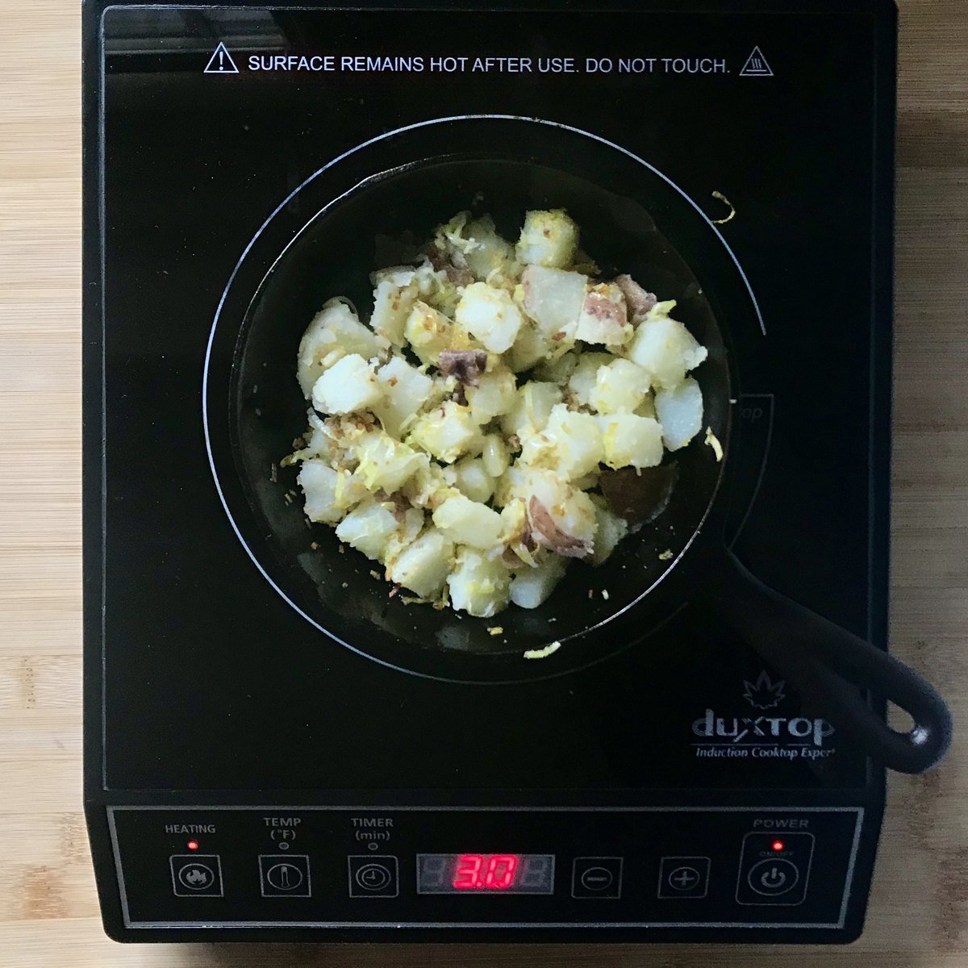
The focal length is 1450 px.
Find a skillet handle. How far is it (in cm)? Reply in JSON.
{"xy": [836, 671], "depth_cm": 45.2}
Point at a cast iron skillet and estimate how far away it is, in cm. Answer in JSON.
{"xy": [636, 561], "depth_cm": 51.4}
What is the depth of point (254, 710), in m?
0.509
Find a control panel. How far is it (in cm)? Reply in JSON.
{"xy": [486, 865], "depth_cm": 51.5}
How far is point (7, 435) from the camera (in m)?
0.559
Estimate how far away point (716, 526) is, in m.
0.500
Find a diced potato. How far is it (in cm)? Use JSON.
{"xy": [332, 343], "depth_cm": 51.1}
